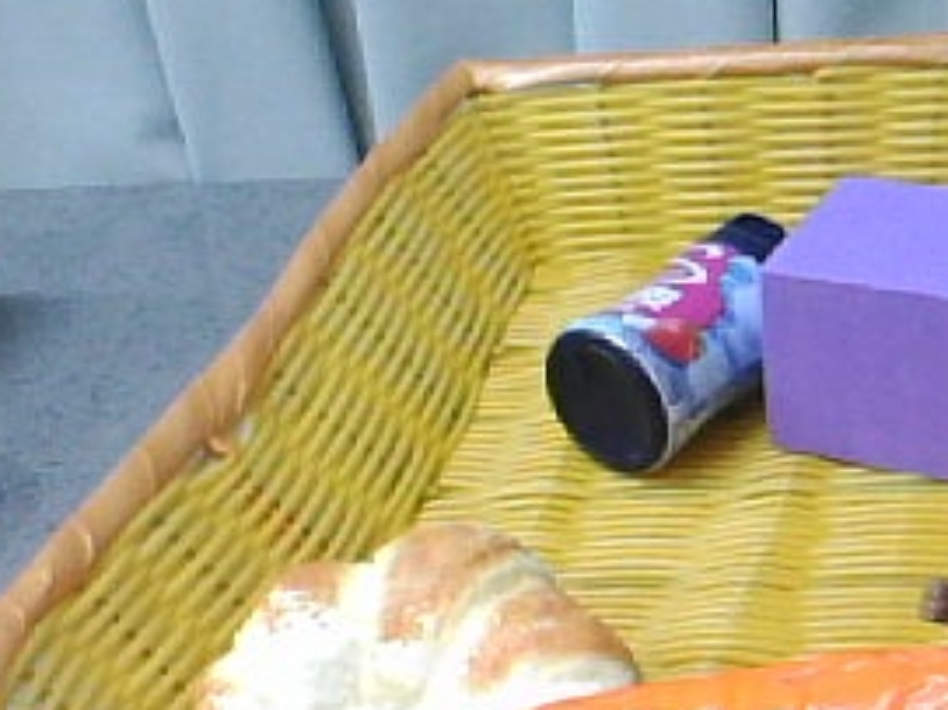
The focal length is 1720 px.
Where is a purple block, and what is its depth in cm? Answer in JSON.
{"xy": [897, 295], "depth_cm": 45.2}
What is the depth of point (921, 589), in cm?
43.7
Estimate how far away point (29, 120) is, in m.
0.82
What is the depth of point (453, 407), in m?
0.54
